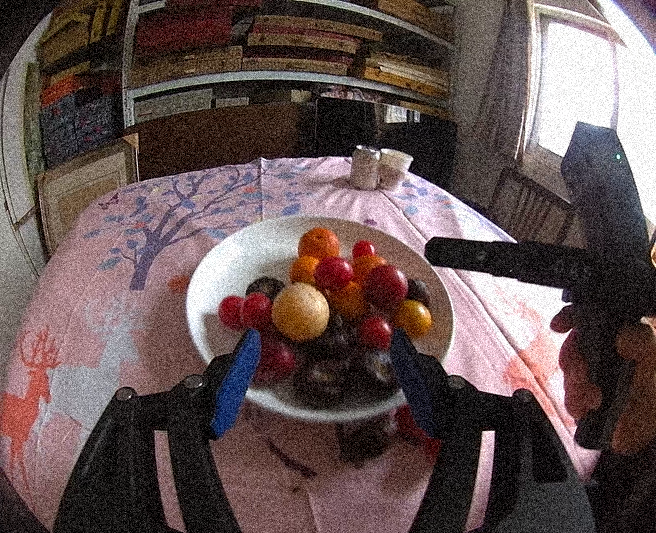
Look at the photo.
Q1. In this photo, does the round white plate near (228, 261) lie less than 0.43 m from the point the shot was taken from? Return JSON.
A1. {"value": true}

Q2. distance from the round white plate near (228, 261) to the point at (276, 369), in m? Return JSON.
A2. {"value_m": 0.143}

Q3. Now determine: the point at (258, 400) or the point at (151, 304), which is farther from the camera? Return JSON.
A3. {"value": "point at (151, 304)"}

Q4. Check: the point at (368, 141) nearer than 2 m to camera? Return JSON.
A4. {"value": true}

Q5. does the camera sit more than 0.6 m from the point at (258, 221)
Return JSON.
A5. {"value": false}

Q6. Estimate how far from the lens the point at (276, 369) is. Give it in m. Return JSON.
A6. {"value_m": 0.164}

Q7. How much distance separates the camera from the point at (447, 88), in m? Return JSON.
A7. {"value_m": 1.195}

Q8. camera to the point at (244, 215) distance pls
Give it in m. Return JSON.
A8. {"value_m": 0.400}

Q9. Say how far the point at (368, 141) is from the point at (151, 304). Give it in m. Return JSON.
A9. {"value_m": 1.259}

